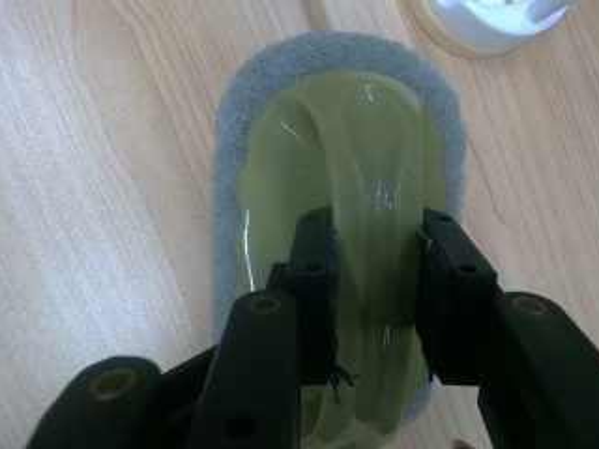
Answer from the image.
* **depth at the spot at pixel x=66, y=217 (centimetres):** 14.9
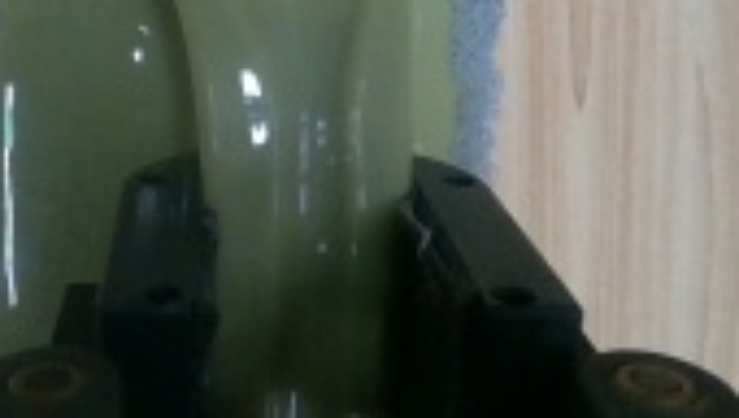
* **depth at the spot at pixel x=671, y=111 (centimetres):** 27.7
